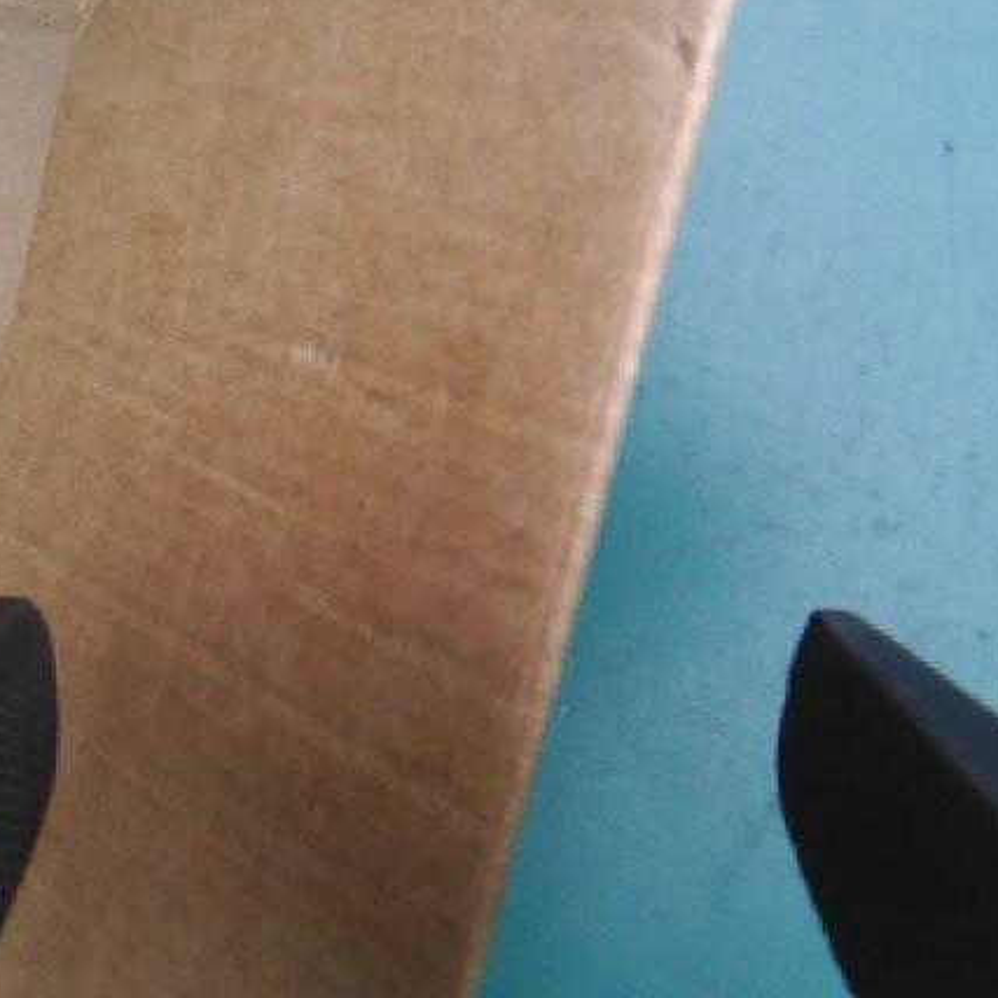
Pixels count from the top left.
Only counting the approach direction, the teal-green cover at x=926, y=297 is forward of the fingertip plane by 10.1 cm.
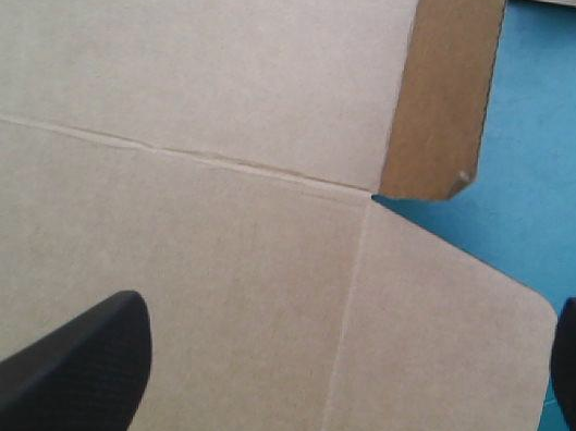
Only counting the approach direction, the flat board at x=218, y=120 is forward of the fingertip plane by 15.3 cm.
